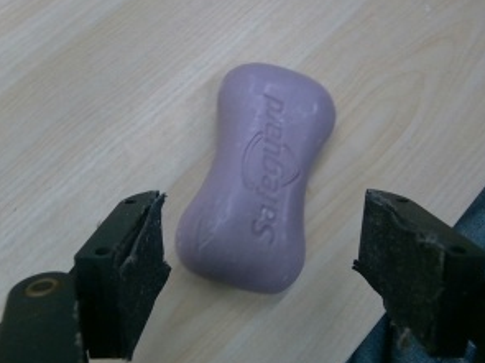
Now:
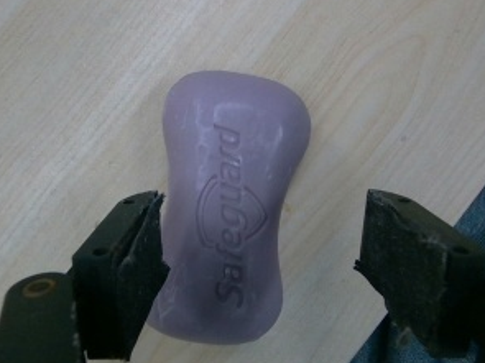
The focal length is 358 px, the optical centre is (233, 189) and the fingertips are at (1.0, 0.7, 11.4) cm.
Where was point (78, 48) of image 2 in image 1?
[152, 43]
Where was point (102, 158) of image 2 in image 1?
[158, 128]
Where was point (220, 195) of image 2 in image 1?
[264, 147]
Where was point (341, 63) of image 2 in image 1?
[358, 82]
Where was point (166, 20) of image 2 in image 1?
[225, 33]
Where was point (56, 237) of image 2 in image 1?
[106, 188]
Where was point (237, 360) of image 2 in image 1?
[255, 325]
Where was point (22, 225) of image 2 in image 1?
[79, 174]
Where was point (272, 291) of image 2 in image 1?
[299, 240]
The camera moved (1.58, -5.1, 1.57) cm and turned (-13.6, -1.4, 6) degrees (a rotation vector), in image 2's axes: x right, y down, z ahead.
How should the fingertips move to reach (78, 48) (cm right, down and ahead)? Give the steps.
Match in image 1: (152, 43)
Lens distortion: small
With the camera's turn undone = (152, 43) rotated by (13.6, 1.4, -6) degrees = (129, -57)
Parallax in y = -57 - 48 = -105 px
Pixels from centre = -57 - 189 = -246 px
Depth = (focal length * move down - pixels from centre * move ahead) / parallax = (358 * (-5.1) - (-246) * 1.57) / (-105) = (-1825.8 - (-386.22)) / (-105) = -1439.58 / (-105) = 13.7 cm
Right of the camera = (x - centre x) * depth / focal length = (78 - 233) * 13.7 / 358 = -5.9 cm
Down from the camera = (y - centre y) * depth / focal length = (48 - 189) * 13.7 / 358 = -5.4 cm
From the fingertips = (right, down, depth) - fingertips = (-5.9, -5.4, 13.7) - (1.0, 0.7, 11.4) = (-6.9, -6.1, 2.3) cm
Is that point where the fingertips would close? no
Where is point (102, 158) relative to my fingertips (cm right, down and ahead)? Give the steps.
Match in image 1: (158, 128)
Lens distortion: small
With the camera's turn undone = (158, 128) rotated by (13.6, 1.4, -6) degrees = (151, 44)
Parallax in y = 44 - 158 = -114 px
Pixels from centre = 44 - 189 = -145 px
Depth = (focal length * move down - pixels from centre * move ahead) / parallax = (358 * (-5.1) - (-145) * 1.57) / (-114) = (-1825.8 - (-227.65)) / (-114) = -1598.15 / (-114) = 14.0 cm
Right of the camera = (x - centre x) * depth / focal length = (102 - 233) * 14.0 / 358 = -5.1 cm
Down from the camera = (y - centre y) * depth / focal length = (158 - 189) * 14.0 / 358 = -1.2 cm
From the fingertips = (right, down, depth) - fingertips = (-5.1, -1.2, 14.0) - (1.0, 0.7, 11.4) = (-6.1, -1.9, 2.6) cm
Is that point where the fingertips would close? no
